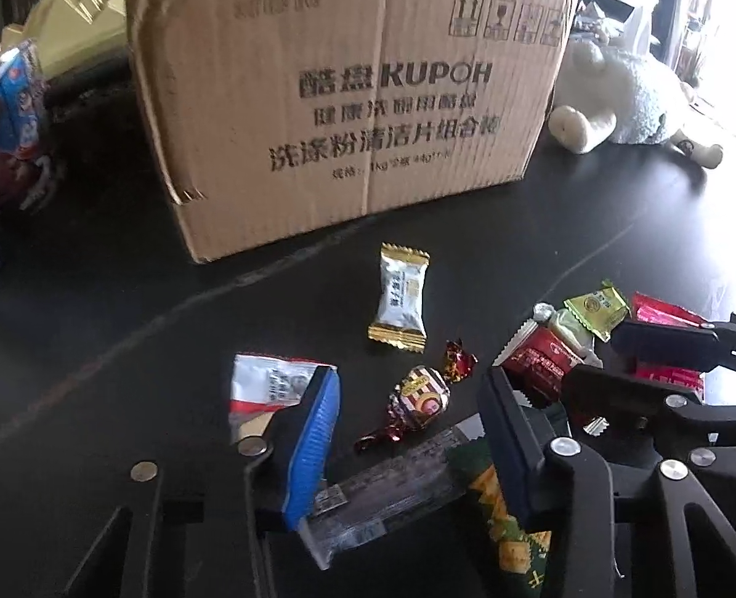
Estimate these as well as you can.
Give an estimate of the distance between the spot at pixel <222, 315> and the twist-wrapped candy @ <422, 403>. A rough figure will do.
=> 11 cm
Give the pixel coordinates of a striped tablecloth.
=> not in view
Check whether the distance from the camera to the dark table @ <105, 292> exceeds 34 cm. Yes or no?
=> no
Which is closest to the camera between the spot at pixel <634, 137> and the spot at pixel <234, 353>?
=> the spot at pixel <234, 353>
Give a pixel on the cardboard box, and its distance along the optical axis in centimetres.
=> <351, 108>, 16 cm
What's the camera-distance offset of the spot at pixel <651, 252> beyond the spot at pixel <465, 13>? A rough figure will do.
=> 9 cm
